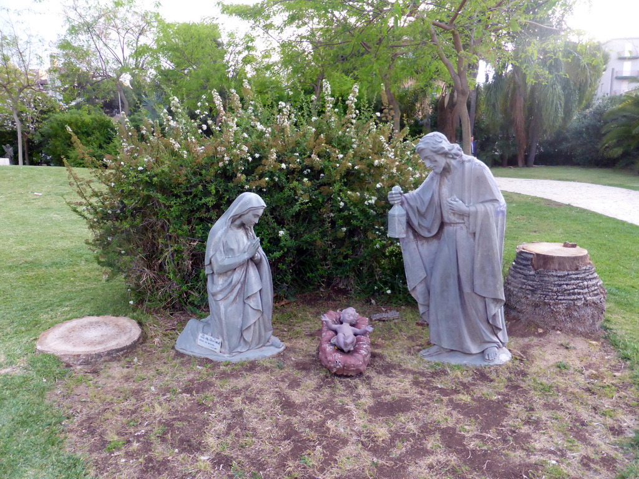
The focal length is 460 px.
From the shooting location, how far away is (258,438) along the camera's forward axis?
3.25m

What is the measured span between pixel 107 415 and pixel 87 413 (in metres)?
0.16

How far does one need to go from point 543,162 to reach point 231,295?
2624cm

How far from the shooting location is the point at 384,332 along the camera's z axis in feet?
16.9

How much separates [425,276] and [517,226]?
6.94 m

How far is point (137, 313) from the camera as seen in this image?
5.47 m

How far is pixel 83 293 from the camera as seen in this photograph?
634 cm

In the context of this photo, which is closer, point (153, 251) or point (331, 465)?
point (331, 465)

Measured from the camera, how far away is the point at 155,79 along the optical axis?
75.5 feet

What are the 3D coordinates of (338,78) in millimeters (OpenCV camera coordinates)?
(501, -4226, 12008)

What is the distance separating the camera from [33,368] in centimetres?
412

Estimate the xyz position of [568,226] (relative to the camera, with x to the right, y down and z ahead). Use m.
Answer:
(5.50, -0.30, 10.09)

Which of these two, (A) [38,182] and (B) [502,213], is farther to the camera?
(A) [38,182]

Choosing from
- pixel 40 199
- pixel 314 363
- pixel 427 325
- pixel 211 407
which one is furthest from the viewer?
pixel 40 199

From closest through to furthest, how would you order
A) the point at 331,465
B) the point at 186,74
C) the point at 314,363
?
the point at 331,465
the point at 314,363
the point at 186,74

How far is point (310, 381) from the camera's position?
4027 millimetres

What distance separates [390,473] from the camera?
9.52 feet

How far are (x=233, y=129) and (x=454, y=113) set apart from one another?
49.0ft

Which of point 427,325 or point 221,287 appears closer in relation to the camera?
point 221,287

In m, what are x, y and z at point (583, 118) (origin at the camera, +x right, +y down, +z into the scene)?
(14.25, -6.51, 24.62)

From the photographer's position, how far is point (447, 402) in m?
3.68

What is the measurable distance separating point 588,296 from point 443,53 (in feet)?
18.7

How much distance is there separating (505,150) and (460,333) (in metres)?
22.7
